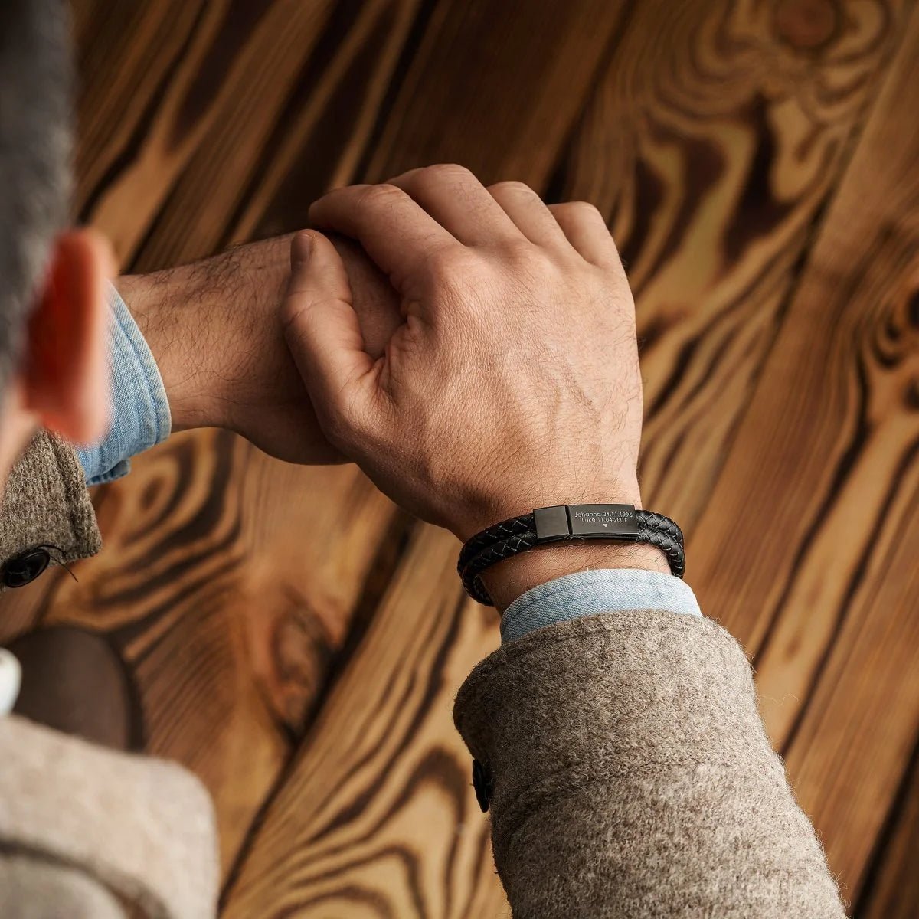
Question: Not the pixel distance, the real one: how far is pixel [424, 490] from the black metal clasp near [587, 522] in meters?
Answer: 0.057 meters.

Question: From the camera, how far is the black metal clasp in meters?
Answer: 0.474 meters.

Question: depth from camera for the black braided leather bracelet
Give it in meters.
Answer: 0.470 meters.

Question: How far is pixel [605, 485] located from the black braided leather bracelet near [567, 532] in meters?
Answer: 0.032 meters.

